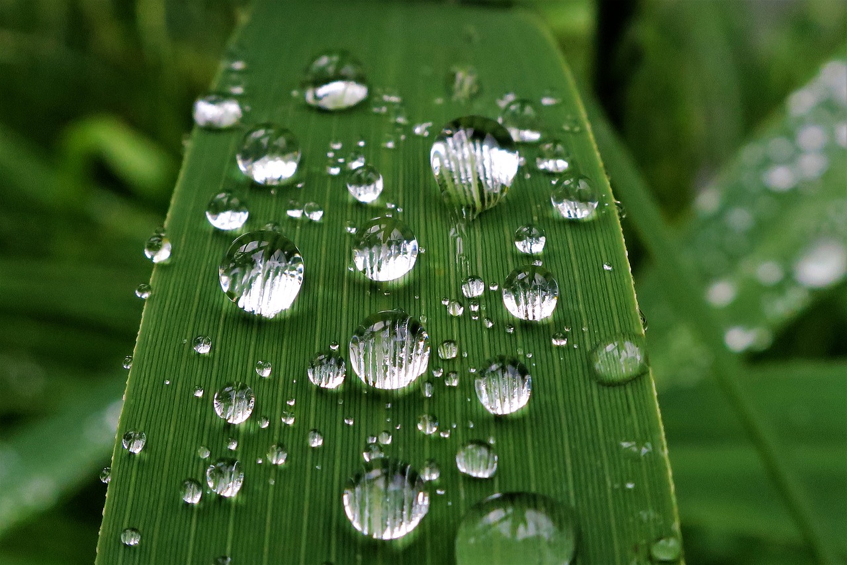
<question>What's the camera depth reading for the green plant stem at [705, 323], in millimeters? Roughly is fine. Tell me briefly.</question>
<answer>Roughly 42 mm.</answer>
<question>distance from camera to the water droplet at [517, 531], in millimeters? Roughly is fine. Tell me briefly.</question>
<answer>Roughly 24 mm from the viewpoint.</answer>
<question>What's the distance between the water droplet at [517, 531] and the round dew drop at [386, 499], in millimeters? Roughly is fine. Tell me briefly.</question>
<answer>About 4 mm, straight-line.</answer>
